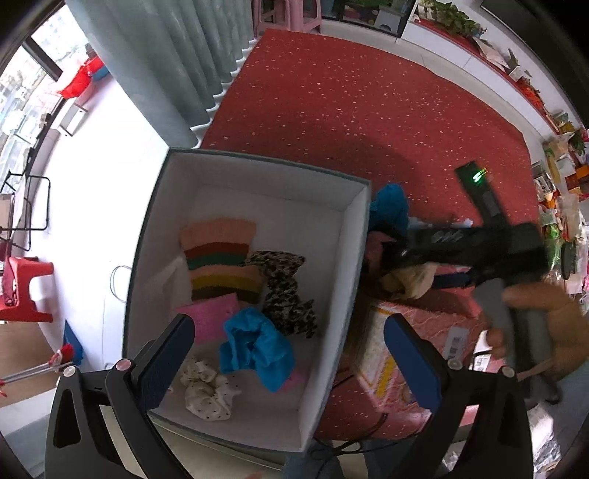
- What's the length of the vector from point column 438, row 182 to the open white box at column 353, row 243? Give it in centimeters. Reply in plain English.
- The 3D distance between point column 438, row 182 and the open white box at column 353, row 243 comes to 22.1 cm.
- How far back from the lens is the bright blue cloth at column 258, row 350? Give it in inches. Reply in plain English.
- From the lens, the bright blue cloth at column 258, row 350 is about 7.6 in away.
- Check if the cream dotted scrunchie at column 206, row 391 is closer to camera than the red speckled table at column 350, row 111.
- Yes.
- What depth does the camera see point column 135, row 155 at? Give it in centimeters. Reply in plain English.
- Relative to the camera, point column 135, row 155 sits at a depth of 87.6 cm.
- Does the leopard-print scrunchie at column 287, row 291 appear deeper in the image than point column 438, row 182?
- No.
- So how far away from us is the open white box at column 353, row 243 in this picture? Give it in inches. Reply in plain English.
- The open white box at column 353, row 243 appears at a camera distance of 7.9 in.
